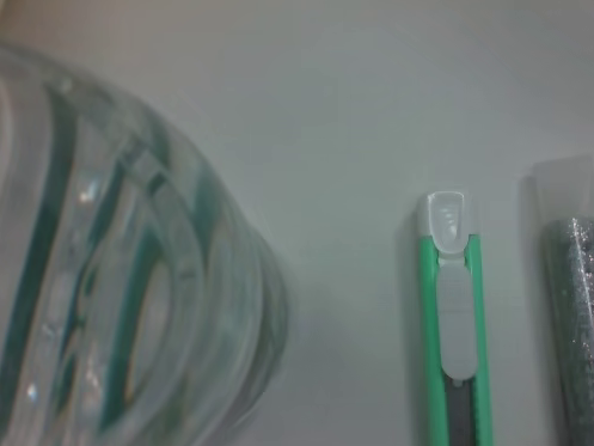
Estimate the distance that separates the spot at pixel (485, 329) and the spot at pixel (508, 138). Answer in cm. 5.3cm.
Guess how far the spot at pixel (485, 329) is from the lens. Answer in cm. 19.3cm.
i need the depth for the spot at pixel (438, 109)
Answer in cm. 20.4cm.
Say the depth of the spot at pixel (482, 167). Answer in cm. 20.0cm.
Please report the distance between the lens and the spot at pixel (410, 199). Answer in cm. 20.1cm.
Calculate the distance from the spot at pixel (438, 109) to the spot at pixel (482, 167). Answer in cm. 2.1cm.
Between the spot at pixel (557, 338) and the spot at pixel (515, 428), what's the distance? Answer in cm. 2.5cm.
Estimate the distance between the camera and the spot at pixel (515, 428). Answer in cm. 18.9cm.
